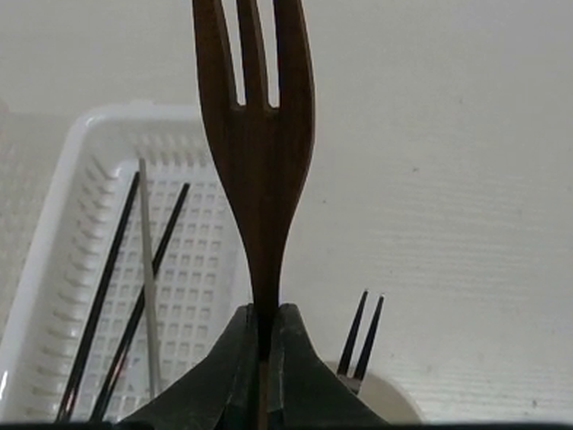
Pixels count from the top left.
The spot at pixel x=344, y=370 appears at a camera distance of 27.3 centimetres.
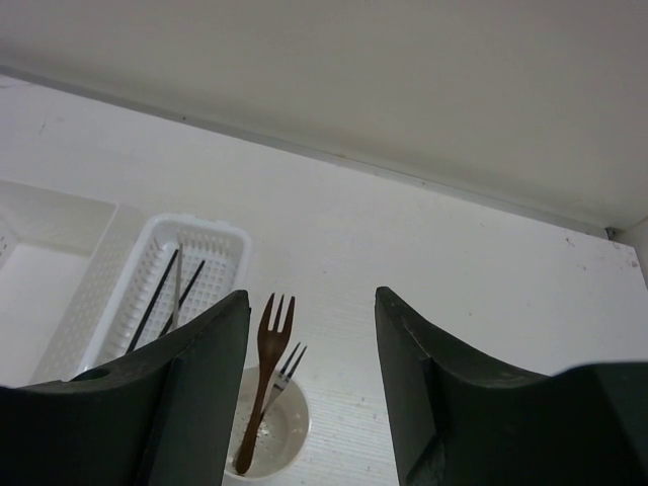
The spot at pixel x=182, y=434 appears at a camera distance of 7.9 centimetres.
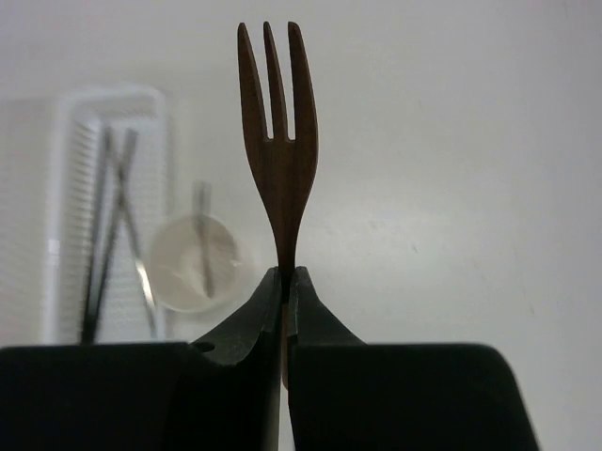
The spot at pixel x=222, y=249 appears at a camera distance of 36.1 centimetres.
